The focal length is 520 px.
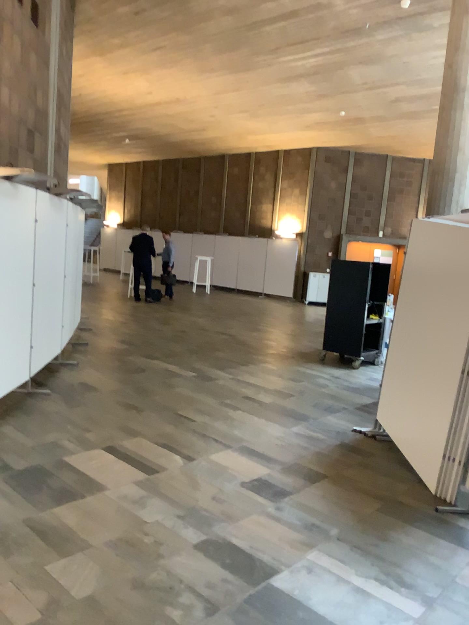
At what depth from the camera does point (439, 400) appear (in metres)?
3.47

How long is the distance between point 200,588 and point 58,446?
1801mm

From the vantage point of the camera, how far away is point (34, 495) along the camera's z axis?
9.96 ft

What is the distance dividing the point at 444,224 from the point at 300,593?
8.79ft

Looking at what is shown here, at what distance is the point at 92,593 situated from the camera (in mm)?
2268

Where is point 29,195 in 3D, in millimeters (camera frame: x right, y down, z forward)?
(-1850, -1035, 4648)

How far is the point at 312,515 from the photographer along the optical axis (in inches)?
121

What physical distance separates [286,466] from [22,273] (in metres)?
2.79

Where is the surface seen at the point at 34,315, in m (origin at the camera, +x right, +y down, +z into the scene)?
(-1.93, 0.04, 4.98)

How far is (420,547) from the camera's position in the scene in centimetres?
283

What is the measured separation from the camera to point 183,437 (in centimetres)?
416

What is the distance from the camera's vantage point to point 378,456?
13.4ft

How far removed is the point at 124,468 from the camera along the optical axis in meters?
3.49

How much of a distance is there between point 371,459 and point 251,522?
1.45 metres

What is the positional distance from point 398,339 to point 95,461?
253 centimetres

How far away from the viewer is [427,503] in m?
3.37

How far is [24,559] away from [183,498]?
99cm

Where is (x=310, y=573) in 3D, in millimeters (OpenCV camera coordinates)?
(366, 1288, 2535)
